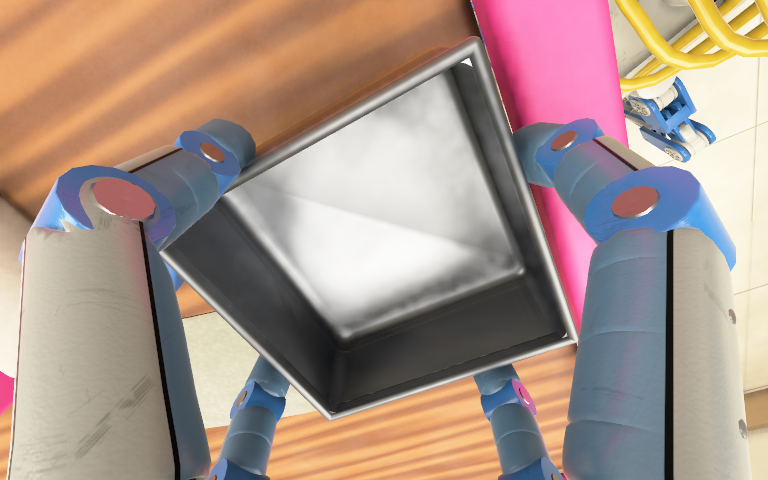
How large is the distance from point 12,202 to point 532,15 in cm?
29.3

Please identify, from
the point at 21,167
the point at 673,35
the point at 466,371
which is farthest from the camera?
the point at 673,35

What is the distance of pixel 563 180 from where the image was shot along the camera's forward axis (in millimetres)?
81

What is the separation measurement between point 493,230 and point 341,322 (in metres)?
0.099

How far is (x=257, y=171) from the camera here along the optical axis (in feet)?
0.332

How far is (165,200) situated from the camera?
6.6 cm

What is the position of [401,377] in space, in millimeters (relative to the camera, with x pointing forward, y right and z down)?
(163, 8, 65)

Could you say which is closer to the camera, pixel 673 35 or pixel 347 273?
pixel 347 273

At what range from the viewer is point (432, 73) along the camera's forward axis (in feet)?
0.288

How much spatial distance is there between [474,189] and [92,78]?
194 mm

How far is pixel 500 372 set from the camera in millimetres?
146

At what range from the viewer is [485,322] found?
0.540 feet

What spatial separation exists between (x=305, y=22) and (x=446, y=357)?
6.62 inches

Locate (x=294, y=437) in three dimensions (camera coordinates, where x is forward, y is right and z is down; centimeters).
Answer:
(32.7, -8.6, 18.9)

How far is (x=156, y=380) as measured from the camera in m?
0.045

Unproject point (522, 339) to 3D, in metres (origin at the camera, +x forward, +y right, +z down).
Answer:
(0.148, 0.060, 0.043)

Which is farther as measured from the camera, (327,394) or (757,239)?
(757,239)

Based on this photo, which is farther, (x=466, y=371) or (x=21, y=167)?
(x=21, y=167)

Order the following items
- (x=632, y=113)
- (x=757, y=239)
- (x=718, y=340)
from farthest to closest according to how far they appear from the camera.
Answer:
1. (x=757, y=239)
2. (x=632, y=113)
3. (x=718, y=340)

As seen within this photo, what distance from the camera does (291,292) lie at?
0.178m

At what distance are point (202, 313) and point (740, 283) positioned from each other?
1.593 meters

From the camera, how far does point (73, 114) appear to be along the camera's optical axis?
7.01 inches

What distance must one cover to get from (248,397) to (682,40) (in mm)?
746
